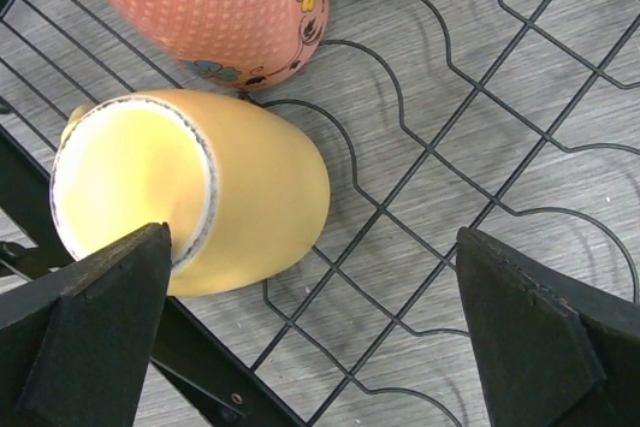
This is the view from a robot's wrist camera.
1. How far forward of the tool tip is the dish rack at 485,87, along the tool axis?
about 11.5 cm
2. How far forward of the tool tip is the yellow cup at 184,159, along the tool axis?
about 1.9 cm
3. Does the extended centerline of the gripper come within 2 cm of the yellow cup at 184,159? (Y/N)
N
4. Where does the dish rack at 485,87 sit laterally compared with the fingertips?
8.3 cm right
